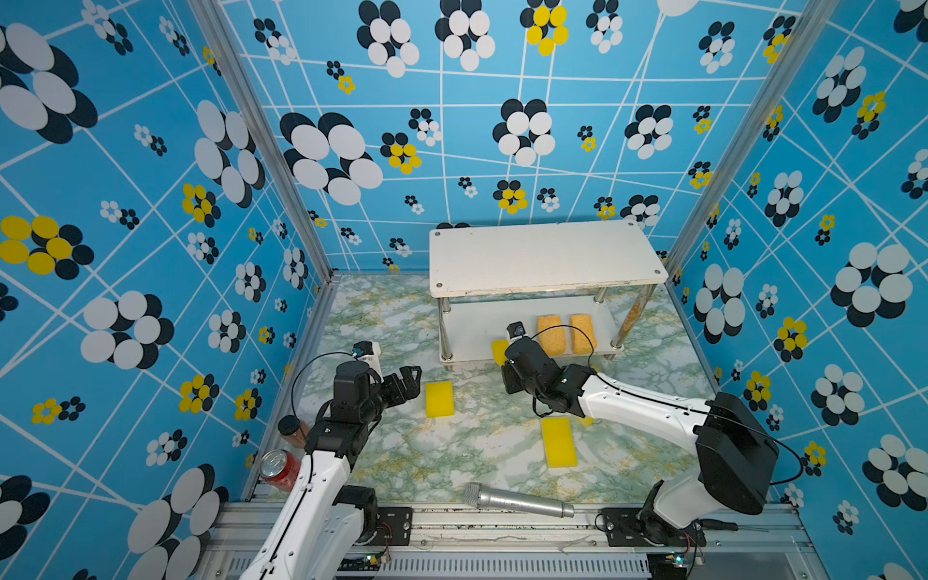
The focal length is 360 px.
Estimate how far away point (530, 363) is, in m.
0.64
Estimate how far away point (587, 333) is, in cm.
96.1
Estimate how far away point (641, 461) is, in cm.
83.7
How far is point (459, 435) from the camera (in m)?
0.88
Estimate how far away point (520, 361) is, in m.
0.65
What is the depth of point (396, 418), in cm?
91.0
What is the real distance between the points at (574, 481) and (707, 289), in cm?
69.7
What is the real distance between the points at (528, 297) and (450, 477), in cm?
59.4
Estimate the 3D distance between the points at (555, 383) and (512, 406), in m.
0.32
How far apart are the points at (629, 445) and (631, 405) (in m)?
0.41
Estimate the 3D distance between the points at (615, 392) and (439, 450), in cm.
48.3
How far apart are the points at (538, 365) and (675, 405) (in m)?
0.23
